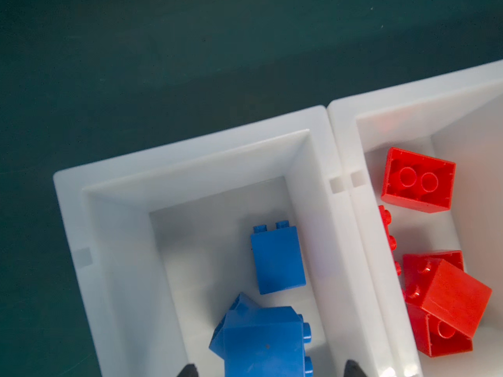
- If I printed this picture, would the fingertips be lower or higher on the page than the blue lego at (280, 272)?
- lower
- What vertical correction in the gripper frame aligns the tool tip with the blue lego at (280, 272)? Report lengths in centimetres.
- 2.4 centimetres down
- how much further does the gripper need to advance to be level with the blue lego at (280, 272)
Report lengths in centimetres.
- 7.9 centimetres
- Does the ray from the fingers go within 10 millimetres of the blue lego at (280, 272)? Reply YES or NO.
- NO
